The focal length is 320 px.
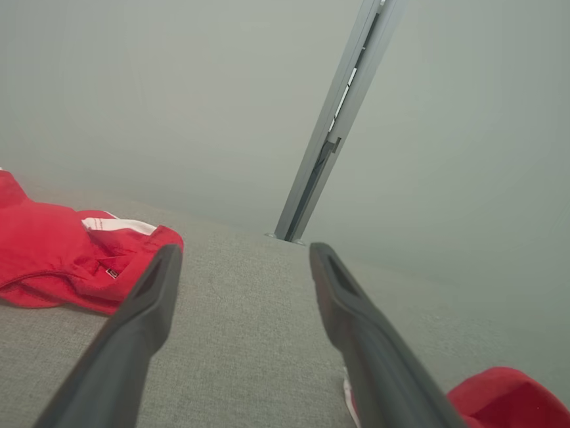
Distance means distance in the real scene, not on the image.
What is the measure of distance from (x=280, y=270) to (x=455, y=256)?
64.0 cm

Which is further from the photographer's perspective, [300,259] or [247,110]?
[247,110]

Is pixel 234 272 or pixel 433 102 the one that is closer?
pixel 234 272

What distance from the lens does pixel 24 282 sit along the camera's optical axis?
21.5 cm

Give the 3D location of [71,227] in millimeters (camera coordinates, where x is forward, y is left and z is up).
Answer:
(260, 185, -12)

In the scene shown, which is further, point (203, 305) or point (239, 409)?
point (203, 305)

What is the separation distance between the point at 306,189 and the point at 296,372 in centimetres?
56.2

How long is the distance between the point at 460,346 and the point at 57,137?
0.83 meters

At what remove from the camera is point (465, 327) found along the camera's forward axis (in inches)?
16.79

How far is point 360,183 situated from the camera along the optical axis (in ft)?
2.54

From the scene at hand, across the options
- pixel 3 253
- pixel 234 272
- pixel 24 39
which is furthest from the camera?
pixel 24 39

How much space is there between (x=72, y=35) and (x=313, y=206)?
61.9 cm

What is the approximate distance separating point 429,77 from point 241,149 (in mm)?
409

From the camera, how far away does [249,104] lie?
674mm

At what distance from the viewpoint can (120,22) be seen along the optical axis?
596mm

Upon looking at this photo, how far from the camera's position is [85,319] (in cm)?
22.6

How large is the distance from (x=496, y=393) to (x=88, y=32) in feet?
2.62

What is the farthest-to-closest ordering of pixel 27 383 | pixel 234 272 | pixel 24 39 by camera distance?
pixel 24 39 > pixel 234 272 > pixel 27 383

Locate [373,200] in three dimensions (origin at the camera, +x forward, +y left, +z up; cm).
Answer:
(79.2, -20.7, 3.0)

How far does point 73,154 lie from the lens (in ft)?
2.25

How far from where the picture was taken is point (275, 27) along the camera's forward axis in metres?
0.62

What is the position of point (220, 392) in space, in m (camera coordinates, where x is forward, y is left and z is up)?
(0.215, 0.045, -0.125)

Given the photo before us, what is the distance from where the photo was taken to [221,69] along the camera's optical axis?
2.111 feet
